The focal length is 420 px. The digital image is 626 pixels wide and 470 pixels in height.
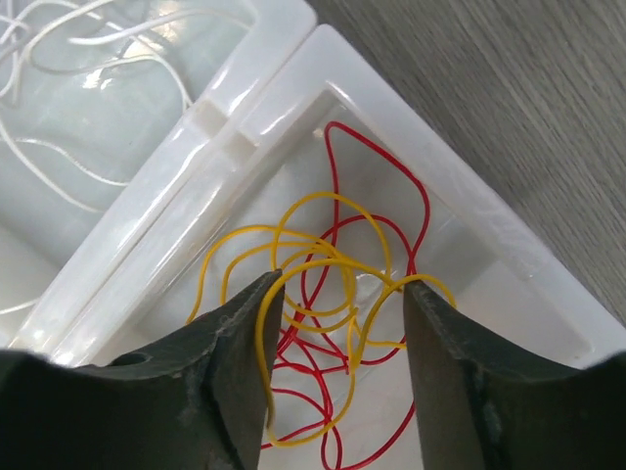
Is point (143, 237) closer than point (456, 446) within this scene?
No

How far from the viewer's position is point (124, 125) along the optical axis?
7.26 inches

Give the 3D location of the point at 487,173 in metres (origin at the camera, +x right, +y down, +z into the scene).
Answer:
(0.076, -0.026, 0.177)

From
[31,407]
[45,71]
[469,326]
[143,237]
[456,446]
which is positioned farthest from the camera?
[45,71]

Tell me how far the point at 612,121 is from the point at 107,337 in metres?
0.202

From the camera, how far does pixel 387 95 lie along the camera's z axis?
97mm

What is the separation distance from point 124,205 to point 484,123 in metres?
0.139

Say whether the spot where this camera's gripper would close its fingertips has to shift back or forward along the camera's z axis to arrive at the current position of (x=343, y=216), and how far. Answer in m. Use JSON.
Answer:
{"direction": "forward", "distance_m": 0.038}

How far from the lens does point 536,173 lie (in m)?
0.174

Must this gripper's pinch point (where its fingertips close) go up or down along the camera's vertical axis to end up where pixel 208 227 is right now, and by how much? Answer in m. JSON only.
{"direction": "up", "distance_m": 0.019}

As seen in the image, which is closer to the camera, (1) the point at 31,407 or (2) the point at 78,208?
(1) the point at 31,407

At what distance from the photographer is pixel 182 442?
63 mm

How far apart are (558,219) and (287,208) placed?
121mm

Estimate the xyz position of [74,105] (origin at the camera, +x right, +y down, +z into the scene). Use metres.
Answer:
(-0.099, -0.054, 0.184)

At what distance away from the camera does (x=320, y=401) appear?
0.702ft

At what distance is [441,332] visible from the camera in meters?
0.090

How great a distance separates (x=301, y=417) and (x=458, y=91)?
0.569 ft

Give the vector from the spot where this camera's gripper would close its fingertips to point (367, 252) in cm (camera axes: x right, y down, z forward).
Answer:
(1.5, -1.0, 4.1)

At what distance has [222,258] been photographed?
197mm

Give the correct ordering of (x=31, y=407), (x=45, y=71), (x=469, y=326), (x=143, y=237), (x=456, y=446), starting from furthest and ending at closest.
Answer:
(x=45, y=71), (x=143, y=237), (x=469, y=326), (x=456, y=446), (x=31, y=407)

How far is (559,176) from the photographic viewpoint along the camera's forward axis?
6.83 inches

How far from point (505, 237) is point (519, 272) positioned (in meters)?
0.011

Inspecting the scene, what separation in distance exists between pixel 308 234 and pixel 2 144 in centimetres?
13.7

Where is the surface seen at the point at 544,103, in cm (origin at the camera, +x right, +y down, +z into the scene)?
(9.5, -5.4, 16.6)

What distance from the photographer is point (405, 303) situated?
0.435 ft

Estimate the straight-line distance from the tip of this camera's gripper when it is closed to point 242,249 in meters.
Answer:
0.063
